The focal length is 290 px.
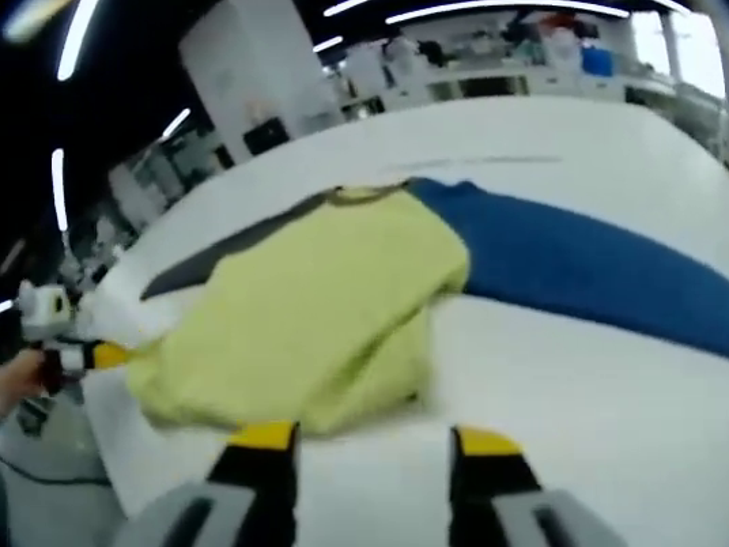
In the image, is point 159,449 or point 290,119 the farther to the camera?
point 290,119

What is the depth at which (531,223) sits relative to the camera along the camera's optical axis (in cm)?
22.7

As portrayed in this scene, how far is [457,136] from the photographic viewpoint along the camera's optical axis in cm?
45.9

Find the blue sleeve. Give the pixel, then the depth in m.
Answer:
[601,274], 0.160 m

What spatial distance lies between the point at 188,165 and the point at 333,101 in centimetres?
358.0

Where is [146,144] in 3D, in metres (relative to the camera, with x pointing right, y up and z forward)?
(-4.105, 2.506, 3.800)

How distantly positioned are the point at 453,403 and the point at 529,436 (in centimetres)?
4.9

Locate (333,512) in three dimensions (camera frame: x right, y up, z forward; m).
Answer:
(-0.018, -0.130, 0.115)

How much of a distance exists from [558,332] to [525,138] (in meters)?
0.377

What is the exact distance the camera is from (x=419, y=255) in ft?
0.776

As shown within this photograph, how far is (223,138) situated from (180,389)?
3243 millimetres

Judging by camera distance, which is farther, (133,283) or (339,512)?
(133,283)

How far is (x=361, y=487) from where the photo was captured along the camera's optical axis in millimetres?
123

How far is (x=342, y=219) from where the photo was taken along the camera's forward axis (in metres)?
0.340

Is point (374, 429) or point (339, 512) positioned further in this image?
point (374, 429)

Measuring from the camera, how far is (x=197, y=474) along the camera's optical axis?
0.499 feet

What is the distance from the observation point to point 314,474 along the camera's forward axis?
0.137m

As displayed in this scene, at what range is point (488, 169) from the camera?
1.085ft
